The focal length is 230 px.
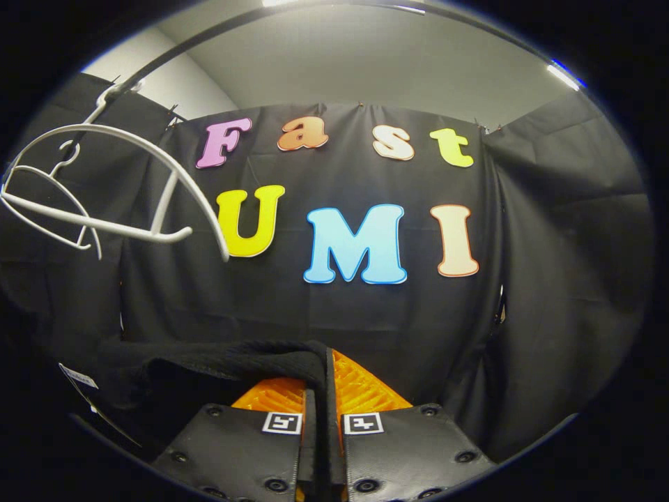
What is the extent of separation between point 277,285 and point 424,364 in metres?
0.625

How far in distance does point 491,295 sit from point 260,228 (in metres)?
0.905

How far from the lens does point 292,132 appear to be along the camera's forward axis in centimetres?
88.1

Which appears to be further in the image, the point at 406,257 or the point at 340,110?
the point at 340,110

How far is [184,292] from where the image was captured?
0.742 m

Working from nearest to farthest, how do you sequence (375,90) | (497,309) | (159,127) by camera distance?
(497,309) → (159,127) → (375,90)

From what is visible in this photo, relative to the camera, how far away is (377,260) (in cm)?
74.8

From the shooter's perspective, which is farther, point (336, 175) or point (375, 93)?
point (375, 93)

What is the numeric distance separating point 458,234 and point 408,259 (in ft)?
0.756

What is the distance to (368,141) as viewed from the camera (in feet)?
2.778

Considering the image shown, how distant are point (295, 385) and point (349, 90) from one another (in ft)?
8.667

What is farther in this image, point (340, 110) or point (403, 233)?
point (340, 110)

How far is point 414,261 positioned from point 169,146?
4.569ft

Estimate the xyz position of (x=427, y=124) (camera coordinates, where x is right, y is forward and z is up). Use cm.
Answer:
(46.3, 85.9, 70.0)

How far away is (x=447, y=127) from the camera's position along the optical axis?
85.1cm

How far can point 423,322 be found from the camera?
0.693 m

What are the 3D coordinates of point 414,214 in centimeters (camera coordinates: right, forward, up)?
(29.3, 76.8, 15.1)

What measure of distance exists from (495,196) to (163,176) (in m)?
1.545

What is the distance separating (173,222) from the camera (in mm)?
803

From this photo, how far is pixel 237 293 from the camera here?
74.5 cm

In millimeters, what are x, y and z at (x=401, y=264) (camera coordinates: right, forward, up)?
(227, 737, -51)

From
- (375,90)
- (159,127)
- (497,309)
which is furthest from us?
(375,90)

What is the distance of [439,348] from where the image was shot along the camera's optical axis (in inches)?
26.41
